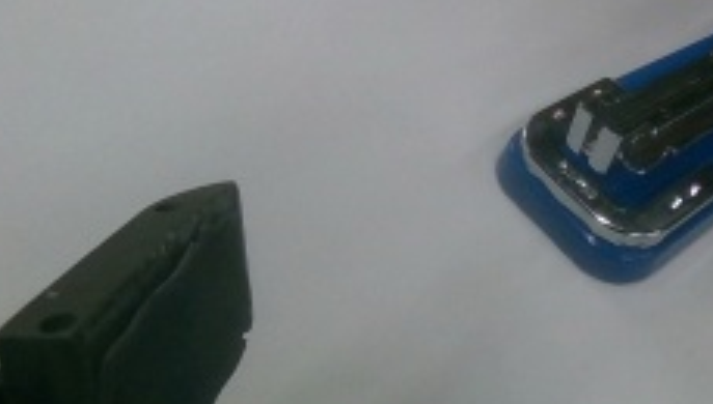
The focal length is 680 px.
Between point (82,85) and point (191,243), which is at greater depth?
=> point (82,85)
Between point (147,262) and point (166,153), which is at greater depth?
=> point (166,153)
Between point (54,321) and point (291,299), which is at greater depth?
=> point (291,299)
